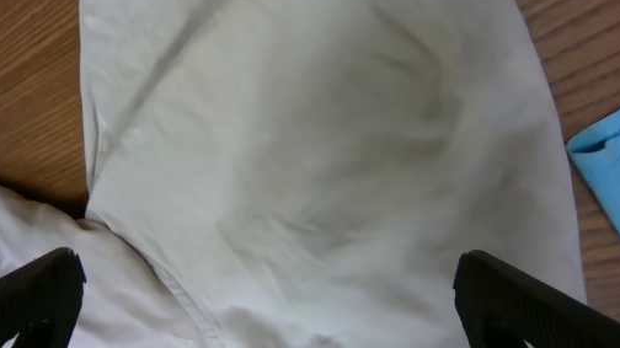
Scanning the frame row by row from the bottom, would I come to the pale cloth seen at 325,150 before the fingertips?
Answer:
No.
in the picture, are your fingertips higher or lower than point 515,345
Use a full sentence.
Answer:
The fingertips are higher in the picture.
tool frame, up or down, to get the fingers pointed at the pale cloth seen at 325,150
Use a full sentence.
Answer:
In the gripper's own frame, the vertical direction toward the pale cloth seen at 325,150 is down.
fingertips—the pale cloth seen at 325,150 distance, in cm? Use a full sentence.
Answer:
The distance from the fingertips to the pale cloth seen at 325,150 is 14.5 centimetres.
